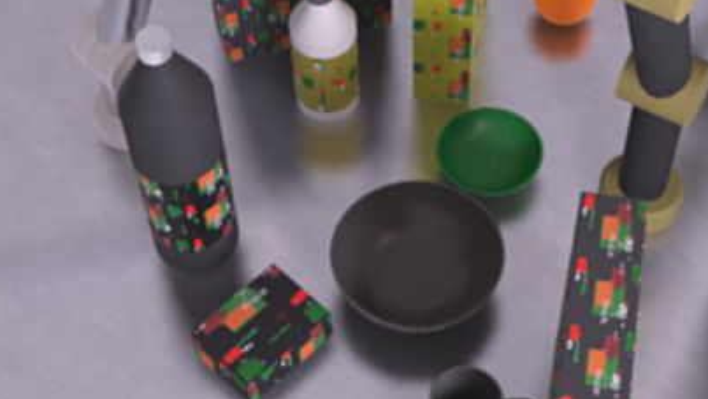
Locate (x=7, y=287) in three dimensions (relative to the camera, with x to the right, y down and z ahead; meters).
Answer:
(-0.349, 0.088, 1.495)

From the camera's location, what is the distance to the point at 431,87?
5.213 feet

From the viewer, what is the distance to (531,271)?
1.486 m

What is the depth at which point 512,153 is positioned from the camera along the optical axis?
5.123ft

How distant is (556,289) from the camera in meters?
1.474

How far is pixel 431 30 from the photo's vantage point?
151.3 centimetres

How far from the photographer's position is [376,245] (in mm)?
1495

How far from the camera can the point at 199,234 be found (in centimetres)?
144.3

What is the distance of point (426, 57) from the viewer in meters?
1.549

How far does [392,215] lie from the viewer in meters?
1.497
